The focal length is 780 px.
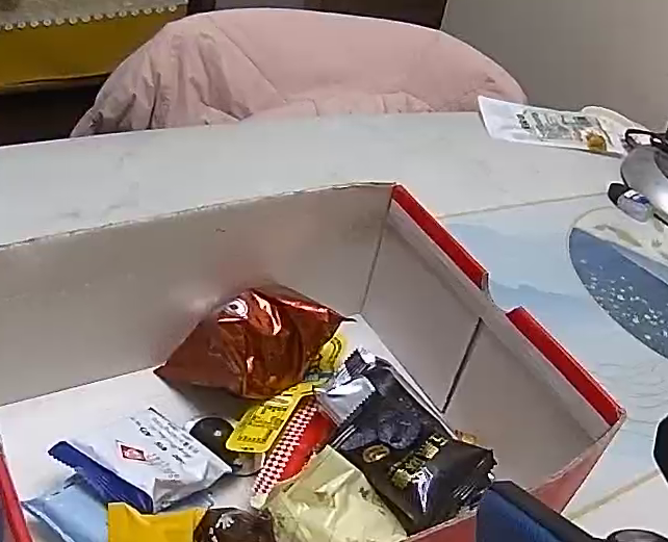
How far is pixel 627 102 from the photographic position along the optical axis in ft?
3.488

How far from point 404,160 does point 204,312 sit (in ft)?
1.106

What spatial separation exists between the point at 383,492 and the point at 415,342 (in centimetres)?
15.5

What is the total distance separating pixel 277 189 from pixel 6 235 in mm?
230

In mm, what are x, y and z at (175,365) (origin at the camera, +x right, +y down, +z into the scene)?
(-93, 56, 451)

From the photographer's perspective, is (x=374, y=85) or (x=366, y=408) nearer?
(x=366, y=408)

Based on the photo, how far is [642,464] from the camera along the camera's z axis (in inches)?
19.17

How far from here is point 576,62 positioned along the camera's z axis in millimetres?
1133

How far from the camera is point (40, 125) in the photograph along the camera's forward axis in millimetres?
2001

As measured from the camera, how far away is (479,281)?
16.89 inches

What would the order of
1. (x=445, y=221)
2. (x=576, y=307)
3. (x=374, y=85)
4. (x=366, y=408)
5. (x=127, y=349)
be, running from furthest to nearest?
1. (x=374, y=85)
2. (x=445, y=221)
3. (x=576, y=307)
4. (x=127, y=349)
5. (x=366, y=408)

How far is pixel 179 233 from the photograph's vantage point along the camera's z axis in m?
0.419

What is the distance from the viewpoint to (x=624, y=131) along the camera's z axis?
0.857 meters

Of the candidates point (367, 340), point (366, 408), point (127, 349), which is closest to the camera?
point (366, 408)

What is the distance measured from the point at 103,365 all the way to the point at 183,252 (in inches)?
3.34

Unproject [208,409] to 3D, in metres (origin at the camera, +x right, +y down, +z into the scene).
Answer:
(-0.073, 0.081, 0.449)

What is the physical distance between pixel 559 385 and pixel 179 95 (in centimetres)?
62.8

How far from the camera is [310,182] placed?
0.676 m

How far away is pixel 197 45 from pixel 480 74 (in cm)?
33.6

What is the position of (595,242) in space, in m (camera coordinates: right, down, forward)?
(0.244, -0.027, 0.698)

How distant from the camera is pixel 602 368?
0.557m

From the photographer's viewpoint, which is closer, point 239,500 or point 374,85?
point 239,500

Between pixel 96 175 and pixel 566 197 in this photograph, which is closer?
pixel 96 175
